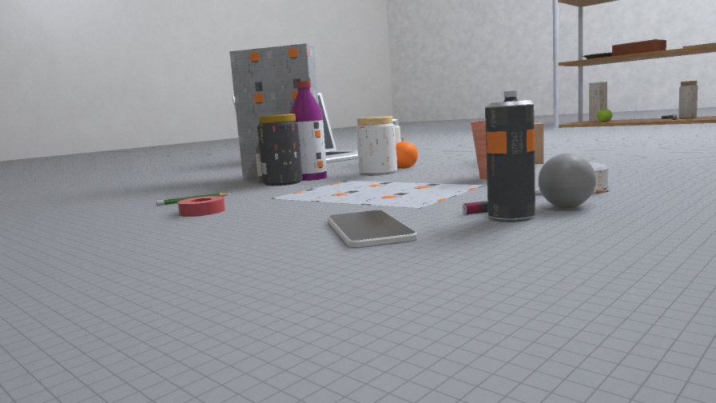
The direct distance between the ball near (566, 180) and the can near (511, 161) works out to 8.9 cm.
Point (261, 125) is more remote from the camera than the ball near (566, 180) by 42.6 cm.
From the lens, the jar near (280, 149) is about 104.7 cm away.
